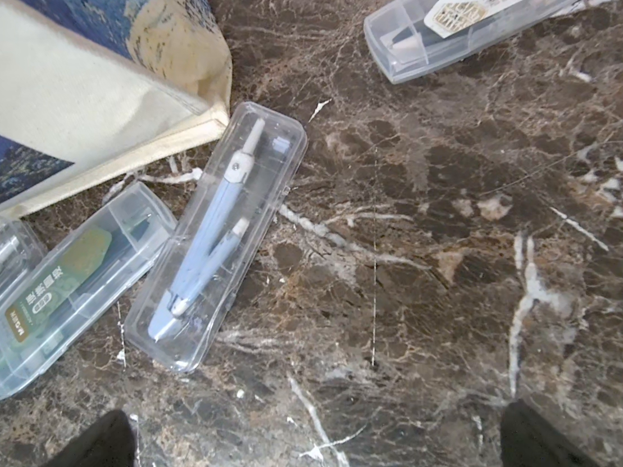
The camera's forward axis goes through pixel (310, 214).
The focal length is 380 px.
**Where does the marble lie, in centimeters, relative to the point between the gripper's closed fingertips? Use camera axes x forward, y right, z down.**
(9.1, 12.1, -4.4)

